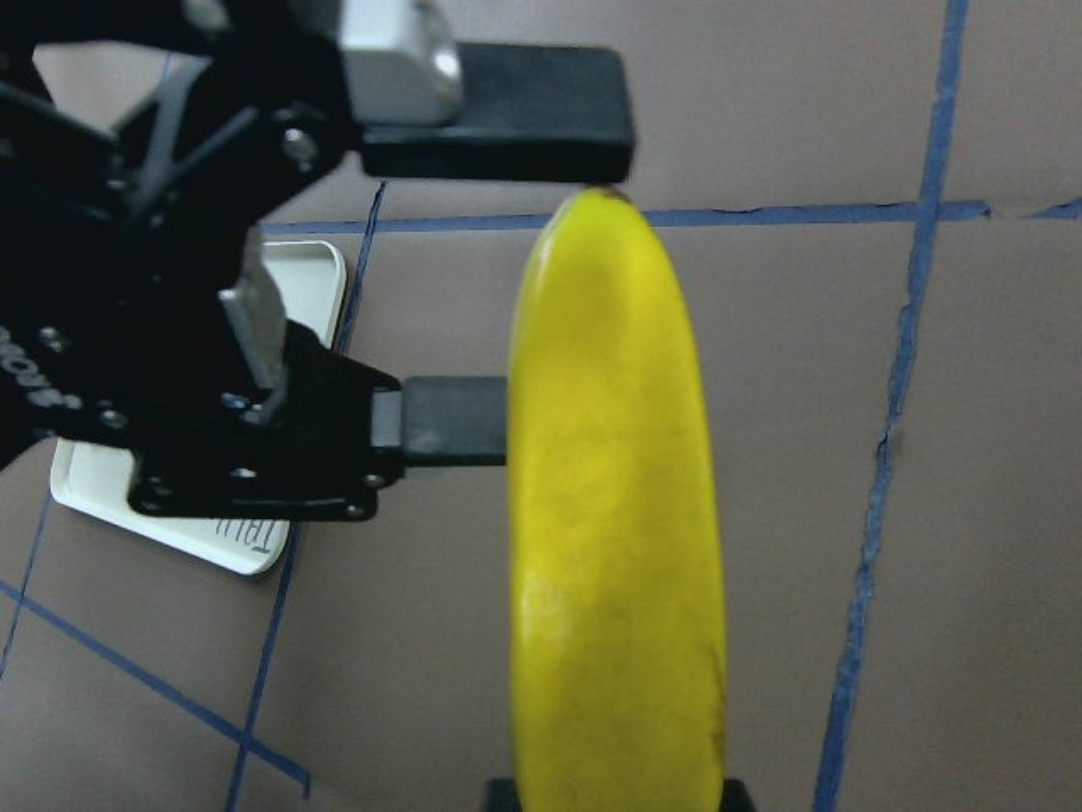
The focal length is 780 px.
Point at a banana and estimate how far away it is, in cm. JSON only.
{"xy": [617, 616], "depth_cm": 12.0}
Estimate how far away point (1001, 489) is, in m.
0.338
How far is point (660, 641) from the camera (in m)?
0.120
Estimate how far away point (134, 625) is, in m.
0.680
